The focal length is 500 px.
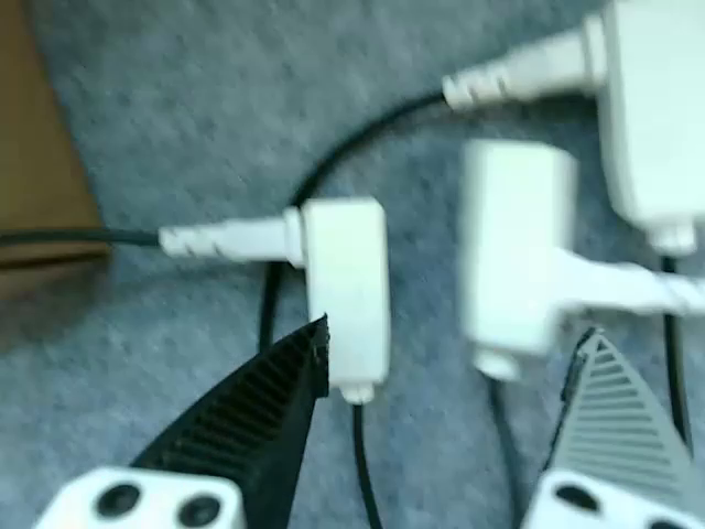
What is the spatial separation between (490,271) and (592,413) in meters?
0.038

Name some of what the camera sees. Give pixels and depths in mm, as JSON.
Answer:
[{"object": "brown box", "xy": [44, 165], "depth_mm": 153}]

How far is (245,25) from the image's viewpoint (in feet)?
0.501

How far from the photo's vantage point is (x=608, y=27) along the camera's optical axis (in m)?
0.108

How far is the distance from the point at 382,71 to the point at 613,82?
6.3 cm

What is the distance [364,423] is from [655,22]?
0.131 m

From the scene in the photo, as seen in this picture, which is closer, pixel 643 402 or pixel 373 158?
pixel 643 402

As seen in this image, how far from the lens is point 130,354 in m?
0.176

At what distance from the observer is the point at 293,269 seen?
160 mm

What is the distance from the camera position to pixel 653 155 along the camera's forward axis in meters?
0.110

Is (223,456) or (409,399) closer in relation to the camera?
(223,456)

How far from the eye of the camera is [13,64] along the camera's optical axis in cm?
15.2

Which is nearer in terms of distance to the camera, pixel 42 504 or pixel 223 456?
pixel 223 456

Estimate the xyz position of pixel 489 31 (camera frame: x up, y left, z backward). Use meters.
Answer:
(0.065, -0.038, -0.139)

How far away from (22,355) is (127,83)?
0.352 feet

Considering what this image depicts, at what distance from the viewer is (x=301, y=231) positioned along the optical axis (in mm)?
127

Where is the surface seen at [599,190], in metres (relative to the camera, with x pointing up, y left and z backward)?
(0.021, -0.068, -0.137)

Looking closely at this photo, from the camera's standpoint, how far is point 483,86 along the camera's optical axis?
12.5 centimetres
